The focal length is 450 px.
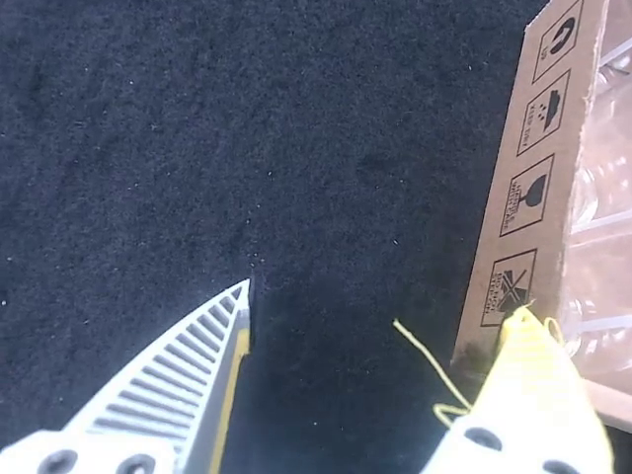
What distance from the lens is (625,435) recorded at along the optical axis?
0.16 meters

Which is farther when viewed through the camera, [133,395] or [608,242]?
[608,242]

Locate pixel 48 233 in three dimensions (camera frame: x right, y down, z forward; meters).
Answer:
(-0.085, 0.001, 0.150)

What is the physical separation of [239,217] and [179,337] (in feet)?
0.19

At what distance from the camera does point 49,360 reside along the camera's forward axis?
5.55 inches

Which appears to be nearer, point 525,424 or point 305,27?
point 525,424

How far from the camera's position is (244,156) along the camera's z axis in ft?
0.54

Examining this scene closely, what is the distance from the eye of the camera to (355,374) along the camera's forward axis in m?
0.15

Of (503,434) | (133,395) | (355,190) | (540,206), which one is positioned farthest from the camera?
(355,190)

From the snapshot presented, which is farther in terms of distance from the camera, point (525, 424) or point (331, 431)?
point (331, 431)

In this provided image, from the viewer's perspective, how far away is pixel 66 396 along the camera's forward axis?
13.9 cm

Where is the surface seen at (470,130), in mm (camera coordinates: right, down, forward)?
(67, -40, 180)

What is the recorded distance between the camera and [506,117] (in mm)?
184

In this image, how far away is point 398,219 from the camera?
0.17 metres

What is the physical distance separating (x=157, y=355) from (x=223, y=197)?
70mm

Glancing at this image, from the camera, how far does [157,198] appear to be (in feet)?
0.52

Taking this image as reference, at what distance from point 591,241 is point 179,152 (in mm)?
161

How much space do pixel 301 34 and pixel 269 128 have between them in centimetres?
4.4

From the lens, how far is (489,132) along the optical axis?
0.595ft

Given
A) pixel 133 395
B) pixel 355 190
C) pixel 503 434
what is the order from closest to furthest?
1. pixel 503 434
2. pixel 133 395
3. pixel 355 190

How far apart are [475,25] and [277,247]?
5.10 inches

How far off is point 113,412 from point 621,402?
12.0cm

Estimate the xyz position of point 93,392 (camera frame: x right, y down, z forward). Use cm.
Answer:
(-6.6, 5.1, 14.1)
